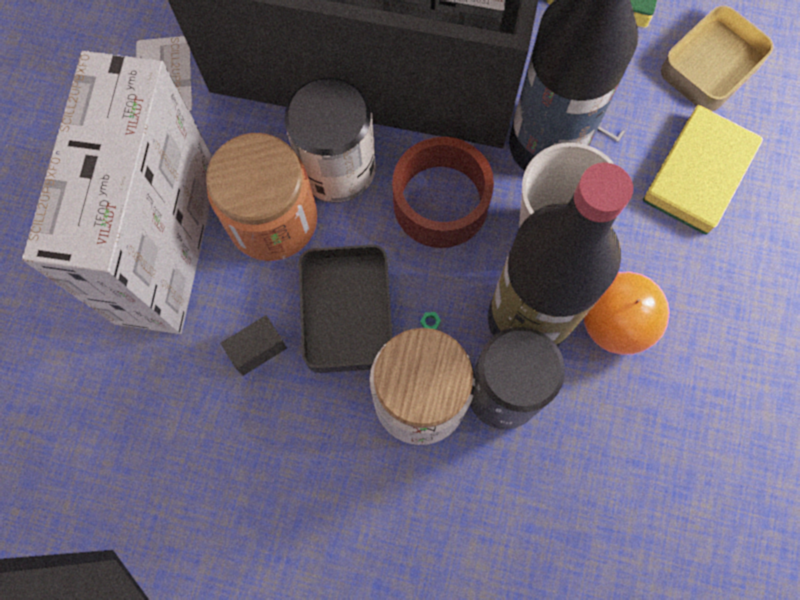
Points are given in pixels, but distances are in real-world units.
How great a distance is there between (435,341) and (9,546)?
41.3cm

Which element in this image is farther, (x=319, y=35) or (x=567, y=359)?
(x=567, y=359)

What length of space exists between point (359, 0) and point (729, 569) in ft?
2.044

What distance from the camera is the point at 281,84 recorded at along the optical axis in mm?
769

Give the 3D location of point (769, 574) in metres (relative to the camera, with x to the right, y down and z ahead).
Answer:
(0.314, 0.233, 0.690)

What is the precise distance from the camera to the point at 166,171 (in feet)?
2.135

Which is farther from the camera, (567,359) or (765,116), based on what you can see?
(765,116)

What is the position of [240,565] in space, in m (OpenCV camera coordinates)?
(-0.136, 0.227, 0.694)

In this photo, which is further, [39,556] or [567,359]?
[567,359]

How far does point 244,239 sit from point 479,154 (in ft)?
0.742

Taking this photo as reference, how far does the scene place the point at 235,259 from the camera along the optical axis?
0.768 meters

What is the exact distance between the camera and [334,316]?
75.0 cm

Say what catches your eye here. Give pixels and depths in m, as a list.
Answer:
- can (516, 377): 0.613 m
- bottle (563, 258): 0.530 m

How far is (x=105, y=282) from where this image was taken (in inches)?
23.50

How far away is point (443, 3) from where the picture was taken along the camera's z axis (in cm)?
76.8

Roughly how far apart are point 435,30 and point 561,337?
0.880 feet

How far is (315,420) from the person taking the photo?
72.7cm

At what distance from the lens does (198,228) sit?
756mm
